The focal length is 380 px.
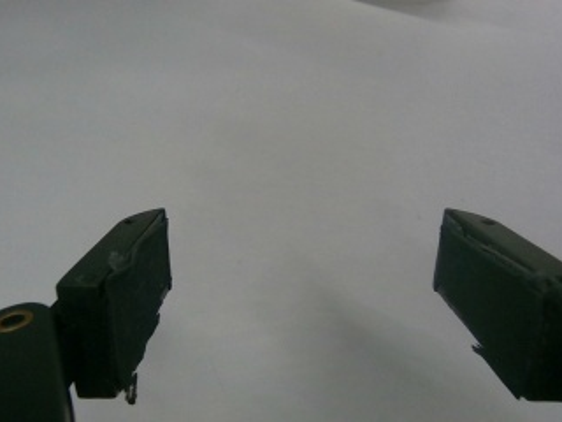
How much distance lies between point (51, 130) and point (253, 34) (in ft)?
0.40

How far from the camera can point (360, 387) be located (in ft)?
0.41

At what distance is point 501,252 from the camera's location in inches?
2.96

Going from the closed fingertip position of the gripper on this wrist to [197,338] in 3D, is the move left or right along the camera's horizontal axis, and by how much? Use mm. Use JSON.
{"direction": "left", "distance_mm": 35}

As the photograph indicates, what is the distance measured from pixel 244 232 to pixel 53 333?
0.10 metres

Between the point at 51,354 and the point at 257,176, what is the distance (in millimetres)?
120

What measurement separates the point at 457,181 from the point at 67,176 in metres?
0.17

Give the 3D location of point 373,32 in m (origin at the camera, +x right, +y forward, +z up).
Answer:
(0.053, 0.220, 0.102)

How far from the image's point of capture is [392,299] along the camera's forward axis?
14.0 centimetres

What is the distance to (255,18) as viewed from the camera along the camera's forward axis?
0.746 feet

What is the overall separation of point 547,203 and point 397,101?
8.0 cm

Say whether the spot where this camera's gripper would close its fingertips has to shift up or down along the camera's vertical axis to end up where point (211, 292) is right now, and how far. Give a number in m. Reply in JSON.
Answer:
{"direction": "down", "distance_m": 0.024}

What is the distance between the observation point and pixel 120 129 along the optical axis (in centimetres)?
18.1

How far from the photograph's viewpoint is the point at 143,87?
0.20 metres

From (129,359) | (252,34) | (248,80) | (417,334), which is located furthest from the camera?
(252,34)

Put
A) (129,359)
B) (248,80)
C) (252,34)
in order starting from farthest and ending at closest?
(252,34) → (248,80) → (129,359)

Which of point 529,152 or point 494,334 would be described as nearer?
point 494,334

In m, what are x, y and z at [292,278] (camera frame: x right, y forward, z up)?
(0.004, 0.144, -0.025)

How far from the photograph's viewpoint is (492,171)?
6.69 inches

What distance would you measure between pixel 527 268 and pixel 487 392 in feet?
0.25

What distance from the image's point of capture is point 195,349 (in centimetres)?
13.0

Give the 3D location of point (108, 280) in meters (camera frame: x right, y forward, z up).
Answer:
(-0.031, 0.066, -0.012)

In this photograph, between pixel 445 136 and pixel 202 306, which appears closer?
pixel 202 306

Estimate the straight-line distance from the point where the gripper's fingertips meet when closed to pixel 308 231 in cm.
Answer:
4.2

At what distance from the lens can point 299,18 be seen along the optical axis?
227mm

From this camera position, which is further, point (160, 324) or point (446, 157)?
point (446, 157)

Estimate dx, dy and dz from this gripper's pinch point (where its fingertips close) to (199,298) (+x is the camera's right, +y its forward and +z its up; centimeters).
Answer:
(-3.6, 2.7, -2.6)
